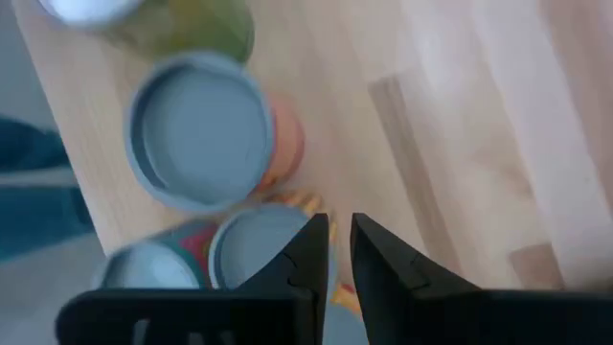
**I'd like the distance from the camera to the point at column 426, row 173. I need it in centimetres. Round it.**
The depth is 24 cm.

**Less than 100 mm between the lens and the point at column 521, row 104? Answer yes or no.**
No

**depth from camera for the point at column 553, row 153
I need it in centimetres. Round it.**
22 cm from the camera.

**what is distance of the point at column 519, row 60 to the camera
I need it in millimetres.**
I'd estimate 223 mm.

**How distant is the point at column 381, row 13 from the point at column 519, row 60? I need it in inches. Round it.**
Roughly 4 in.

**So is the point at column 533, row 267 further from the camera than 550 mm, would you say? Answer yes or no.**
No

